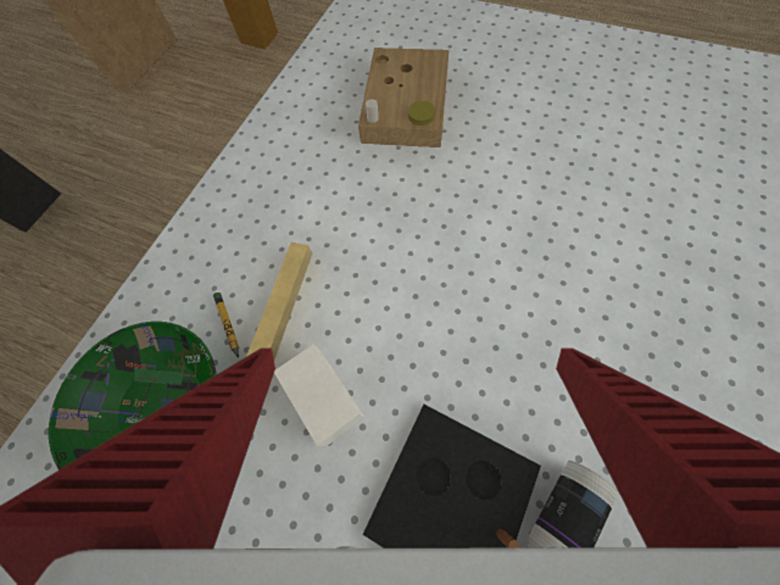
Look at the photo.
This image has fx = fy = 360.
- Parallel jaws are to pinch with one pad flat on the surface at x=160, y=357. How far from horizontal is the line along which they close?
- 47 degrees
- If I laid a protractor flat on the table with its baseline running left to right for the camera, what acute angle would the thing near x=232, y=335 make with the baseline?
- 63 degrees
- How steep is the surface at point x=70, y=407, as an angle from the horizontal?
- 54 degrees
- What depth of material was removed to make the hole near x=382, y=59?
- 7 mm
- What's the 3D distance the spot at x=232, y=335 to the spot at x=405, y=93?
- 398 mm
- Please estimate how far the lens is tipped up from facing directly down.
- 23 degrees
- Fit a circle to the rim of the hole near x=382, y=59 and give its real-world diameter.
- 21 mm
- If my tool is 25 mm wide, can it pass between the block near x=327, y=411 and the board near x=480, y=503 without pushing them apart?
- Yes
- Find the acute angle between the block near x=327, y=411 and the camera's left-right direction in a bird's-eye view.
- 54 degrees
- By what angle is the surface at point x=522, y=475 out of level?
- 0 degrees
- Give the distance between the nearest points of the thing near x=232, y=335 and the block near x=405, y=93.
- 281 mm
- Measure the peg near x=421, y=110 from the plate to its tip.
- 8 mm
